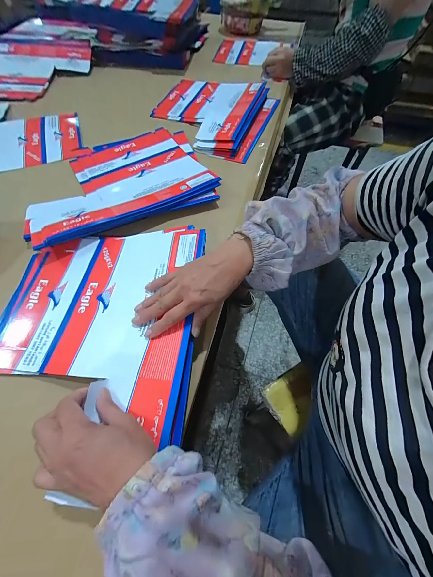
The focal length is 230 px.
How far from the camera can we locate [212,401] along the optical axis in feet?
3.118

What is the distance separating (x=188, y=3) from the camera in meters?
0.757

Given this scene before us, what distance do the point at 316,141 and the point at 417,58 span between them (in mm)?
1270

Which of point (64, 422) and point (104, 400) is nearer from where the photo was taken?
point (64, 422)

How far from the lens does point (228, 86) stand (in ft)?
2.420

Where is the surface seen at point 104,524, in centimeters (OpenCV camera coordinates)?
(-8.5, 18.0, 17.7)

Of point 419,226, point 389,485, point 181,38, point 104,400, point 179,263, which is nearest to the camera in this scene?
point 389,485

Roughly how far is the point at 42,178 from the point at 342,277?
68.1 cm

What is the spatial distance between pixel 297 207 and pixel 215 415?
88.4 centimetres

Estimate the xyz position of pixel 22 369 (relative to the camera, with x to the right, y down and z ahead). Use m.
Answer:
(-0.267, 0.111, 0.319)

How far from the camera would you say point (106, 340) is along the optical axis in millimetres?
317

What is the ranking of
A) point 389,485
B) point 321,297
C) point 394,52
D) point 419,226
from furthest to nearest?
point 394,52, point 321,297, point 419,226, point 389,485

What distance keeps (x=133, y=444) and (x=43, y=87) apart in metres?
1.026

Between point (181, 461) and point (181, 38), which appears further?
point (181, 38)

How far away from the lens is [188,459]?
0.696ft

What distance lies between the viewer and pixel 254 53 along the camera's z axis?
0.935 meters

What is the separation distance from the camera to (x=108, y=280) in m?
0.379

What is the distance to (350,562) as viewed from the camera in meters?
0.249

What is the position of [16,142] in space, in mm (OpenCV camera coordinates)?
(-510, -374, 593)

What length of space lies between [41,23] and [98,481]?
158.1 centimetres

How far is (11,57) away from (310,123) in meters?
0.999

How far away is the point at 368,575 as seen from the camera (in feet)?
0.792
